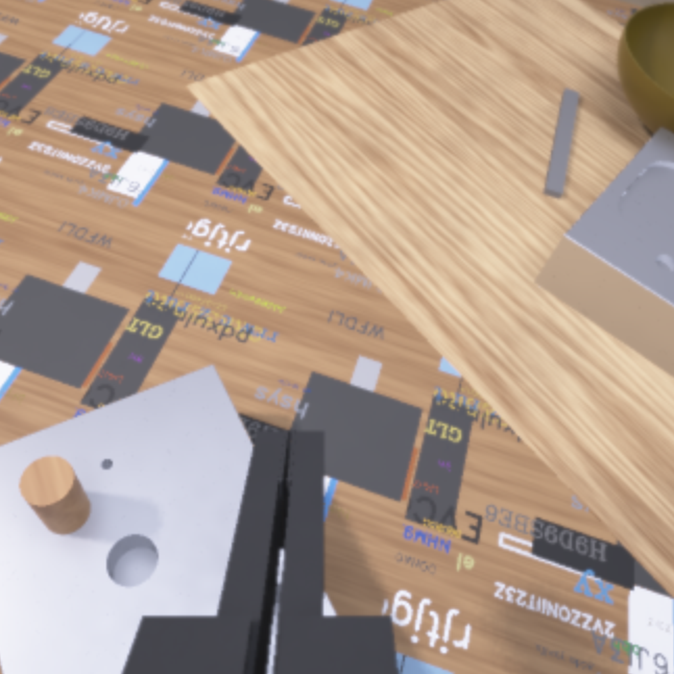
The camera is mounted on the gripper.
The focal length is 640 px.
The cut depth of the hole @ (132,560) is 17mm.
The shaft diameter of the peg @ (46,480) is 16mm.
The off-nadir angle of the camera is 33 degrees.
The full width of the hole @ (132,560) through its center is 17mm.
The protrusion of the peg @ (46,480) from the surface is 31mm.
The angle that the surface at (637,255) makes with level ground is 0 degrees.
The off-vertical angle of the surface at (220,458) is 90 degrees.
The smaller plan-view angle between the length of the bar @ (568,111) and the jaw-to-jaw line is 71 degrees.
